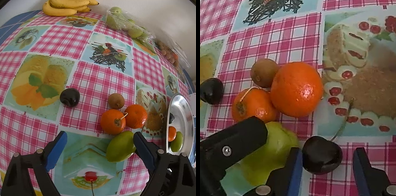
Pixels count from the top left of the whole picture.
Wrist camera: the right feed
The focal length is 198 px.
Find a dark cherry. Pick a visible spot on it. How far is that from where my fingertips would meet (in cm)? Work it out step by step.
Where the fingertips would meet: pixel (326, 157), depth: about 12.9 cm
Dark cherry: pixel (321, 154), depth: about 12.3 cm
Forward = object depth - fingertip depth = 12.3 - 12.9 = -0.6 cm
Right of the fingertips: about -0.3 cm
Down from the fingertips: about -0.3 cm
Distance = sqrt(forward^2 + right^2 + down^2) = sqrt((-0.6)^2 + (-0.3)^2 + (-0.3)^2) = 0.7 cm
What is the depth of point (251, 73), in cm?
16.4
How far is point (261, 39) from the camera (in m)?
0.20
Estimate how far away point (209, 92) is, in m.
0.17
